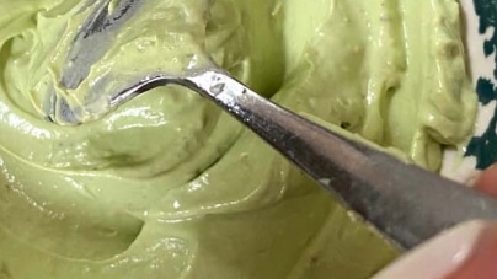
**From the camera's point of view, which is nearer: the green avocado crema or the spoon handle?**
the spoon handle

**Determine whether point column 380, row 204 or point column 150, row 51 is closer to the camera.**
point column 380, row 204

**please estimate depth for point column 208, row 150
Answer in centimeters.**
27.4 cm

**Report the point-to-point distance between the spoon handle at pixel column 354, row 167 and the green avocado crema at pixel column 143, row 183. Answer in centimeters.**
7.8 cm

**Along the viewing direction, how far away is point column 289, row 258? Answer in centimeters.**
26.9 cm

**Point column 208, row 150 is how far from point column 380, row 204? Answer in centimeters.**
8.0 cm

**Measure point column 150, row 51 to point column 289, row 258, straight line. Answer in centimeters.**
5.4 cm

